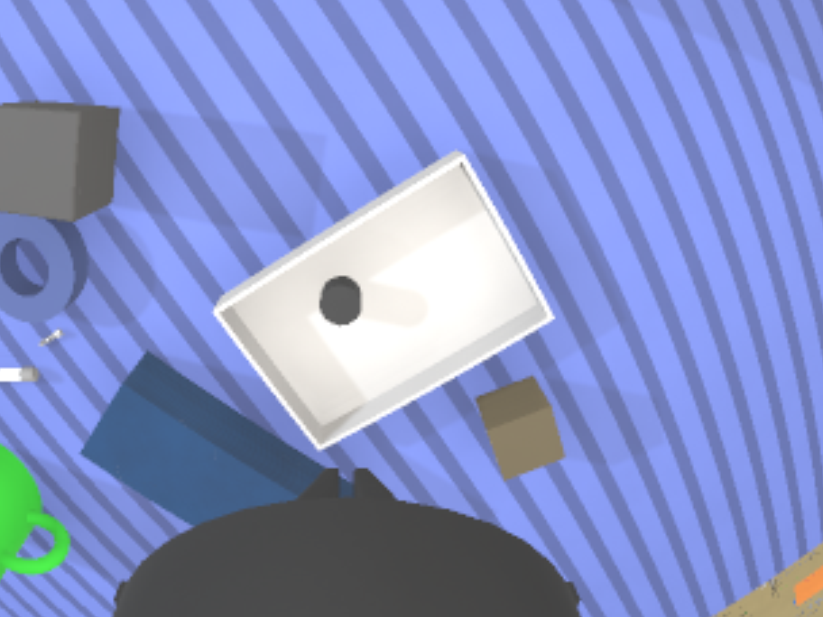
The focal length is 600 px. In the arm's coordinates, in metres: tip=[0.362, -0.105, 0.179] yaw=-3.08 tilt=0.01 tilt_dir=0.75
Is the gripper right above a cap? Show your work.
Cap: at (339, 301)
Going straight down, the gripper lands at: (350, 297)
Error right in the picture ≈ -0.006 m
Error up in the picture ≈ -0.002 m
Picture right, in the arm's axes = (cos(yaw), sin(yaw)) = (cos(-3.08), sin(-3.08)) = (-0.998, -0.062)
Picture up, in the arm's axes = (-sin(yaw), cos(yaw)) = (0.062, -0.998)
Move = error right × picture right + error up × picture up = -0.006 × (-0.998, -0.062) + (-0.002) × (0.062, -0.998) = (0.006, 0.002) m
New position = tip + move = (0.362, -0.105) + (0.006, 0.002) = (0.368, -0.103) m
Distance to move = √(0.006² + 0.002²) = 0.006 m
Lined up (within 0.02 m)? 0.006 < 0.02, so yes
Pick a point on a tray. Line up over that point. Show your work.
Tray: at (410, 290)
Going straight down, the gripper lands at: (350, 297)
Error right in the picture ≈ 0.030 m
Error up in the picture ≈ -0.001 m
Picture right, in the arm's axes = (cos(yaw), sin(yaw)) = (cos(-3.08), sin(-3.08)) = (-0.998, -0.062)
Picture up, in the arm's axes = (-sin(yaw), cos(yaw)) = (0.062, -0.998)
Move = error right × picture right + error up × picture up = 0.030 × (-0.998, -0.062) + (-0.001) × (0.062, -0.998) = (-0.030, -0.001) m
New position = tip + move = (0.362, -0.105) + (-0.030, -0.001) = (0.332, -0.106) m
Distance to move = √((-0.030)² + (-0.001)²) = 0.030 m
Lined up before moving (within 0.02 m)? 0.030 ≥ 0.02, so no
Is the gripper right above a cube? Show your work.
Cube: at (521, 428)
Going straight down, the gripper lands at: (350, 297)
Error right in the picture ≈ 0.087 m
Error up in the picture ≈ -0.064 m
Picture right, in the arm's axes = (cos(yaw), sin(yaw)) = (cos(-3.08), sin(-3.08)) = (-0.998, -0.062)
Picture up, in the arm's axes = (-sin(yaw), cos(yaw)) = (0.062, -0.998)
Move = error right × picture right + error up × picture up = 0.087 × (-0.998, -0.062) + (-0.064) × (0.062, -0.998) = (-0.091, 0.058) m
New position = tip + move = (0.362, -0.105) + (-0.091, 0.058) = (0.271, -0.047) m
Distance to move = √((-0.091)² + 0.058²) = 0.108 m
Lined up (within 0.02 m)? 0.108 ≥ 0.02, so no
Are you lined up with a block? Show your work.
Block: at (193, 447)
Going straight down, the gripper lands at: (350, 297)
Error right in the picture ≈ -0.080 m
Error up in the picture ≈ -0.074 m
Picture right, in the arm's axes = (cos(yaw), sin(yaw)) = (cos(-3.08), sin(-3.08)) = (-0.998, -0.062)
Picture up, in the arm's axes = (-sin(yaw), cos(yaw)) = (0.062, -0.998)
Move = error right × picture right + error up × picture up = -0.080 × (-0.998, -0.062) + (-0.074) × (0.062, -0.998) = (0.075, 0.079) m
New position = tip + move = (0.362, -0.105) + (0.075, 0.079) = (0.437, -0.026) m
Distance to move = √(0.075² + 0.079²) = 0.109 m
Lined up (within 0.02 m)? 0.109 ≥ 0.02, so no
